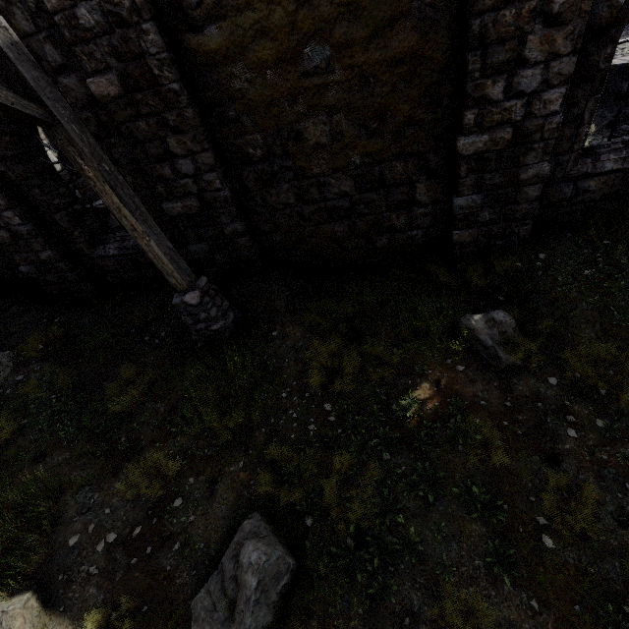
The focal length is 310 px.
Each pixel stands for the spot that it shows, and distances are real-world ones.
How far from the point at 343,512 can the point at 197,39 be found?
671 centimetres

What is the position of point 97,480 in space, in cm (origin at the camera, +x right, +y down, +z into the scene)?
(-317, 242, 459)

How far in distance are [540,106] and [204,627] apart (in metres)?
7.64

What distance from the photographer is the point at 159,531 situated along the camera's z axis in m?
4.14

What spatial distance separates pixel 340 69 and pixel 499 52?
81.6 inches

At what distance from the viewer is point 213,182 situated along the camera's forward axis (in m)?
5.67

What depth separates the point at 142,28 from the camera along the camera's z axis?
4.21 meters

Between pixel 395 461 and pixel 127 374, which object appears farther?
pixel 127 374

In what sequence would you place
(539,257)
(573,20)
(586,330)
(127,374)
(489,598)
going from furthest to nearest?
(127,374)
(539,257)
(586,330)
(573,20)
(489,598)

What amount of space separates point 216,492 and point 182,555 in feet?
2.49

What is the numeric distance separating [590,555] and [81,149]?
7393 mm

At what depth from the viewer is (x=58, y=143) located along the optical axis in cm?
380

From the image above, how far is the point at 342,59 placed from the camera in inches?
176

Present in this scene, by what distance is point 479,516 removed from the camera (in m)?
3.71

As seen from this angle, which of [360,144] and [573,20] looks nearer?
[573,20]

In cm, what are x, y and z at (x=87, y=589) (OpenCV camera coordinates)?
(-260, 316, 361)

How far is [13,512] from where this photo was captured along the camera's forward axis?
4.12 meters

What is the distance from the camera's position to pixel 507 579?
10.5 feet

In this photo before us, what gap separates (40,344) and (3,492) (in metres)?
3.41

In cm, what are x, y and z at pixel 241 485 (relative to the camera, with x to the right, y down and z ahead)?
(-104, 242, 446)

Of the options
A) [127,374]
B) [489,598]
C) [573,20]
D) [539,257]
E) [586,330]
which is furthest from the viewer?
[127,374]

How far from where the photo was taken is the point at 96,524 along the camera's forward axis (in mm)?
4137

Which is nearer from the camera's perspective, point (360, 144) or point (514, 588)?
point (514, 588)
